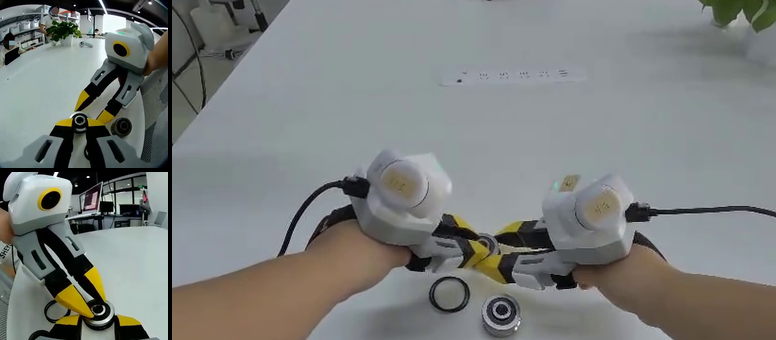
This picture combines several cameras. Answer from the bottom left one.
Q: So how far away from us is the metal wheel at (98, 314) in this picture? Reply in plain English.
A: 10.5 centimetres from the camera.
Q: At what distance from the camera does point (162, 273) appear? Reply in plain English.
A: Maybe 17.1 centimetres.
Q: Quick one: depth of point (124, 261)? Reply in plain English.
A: Approximately 23.8 centimetres.
